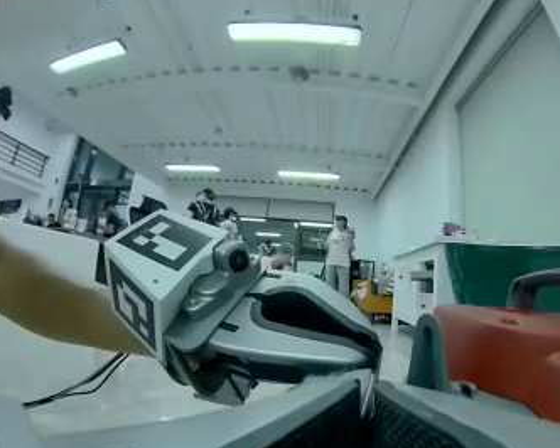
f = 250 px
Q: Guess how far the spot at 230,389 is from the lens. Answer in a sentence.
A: The spot at 230,389 sits about 0.20 meters away.
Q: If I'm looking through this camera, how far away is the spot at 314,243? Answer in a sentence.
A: The spot at 314,243 sits about 5.49 meters away.
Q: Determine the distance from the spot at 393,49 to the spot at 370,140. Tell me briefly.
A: Best guess: 1.96 meters.
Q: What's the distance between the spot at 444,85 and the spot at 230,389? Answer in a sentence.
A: I get 3.41 meters.
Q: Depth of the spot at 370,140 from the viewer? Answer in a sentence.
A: It's roughly 4.17 meters from the lens.
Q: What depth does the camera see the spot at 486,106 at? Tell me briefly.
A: 1.78 meters, roughly.
